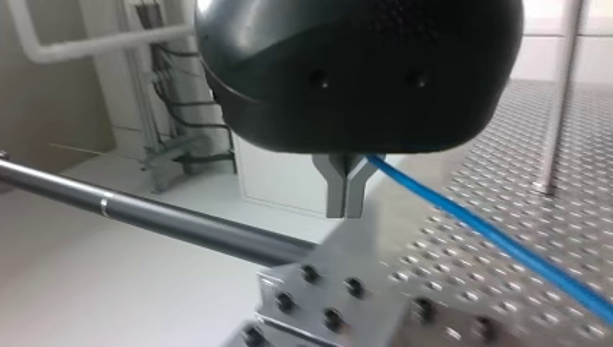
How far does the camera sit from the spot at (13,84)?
~2.05 meters
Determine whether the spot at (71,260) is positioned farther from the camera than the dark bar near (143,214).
yes
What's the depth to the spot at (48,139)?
~2.23 meters
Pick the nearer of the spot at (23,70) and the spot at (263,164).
the spot at (263,164)
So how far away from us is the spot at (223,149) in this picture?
~2.11 meters
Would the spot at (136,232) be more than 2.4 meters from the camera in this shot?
no
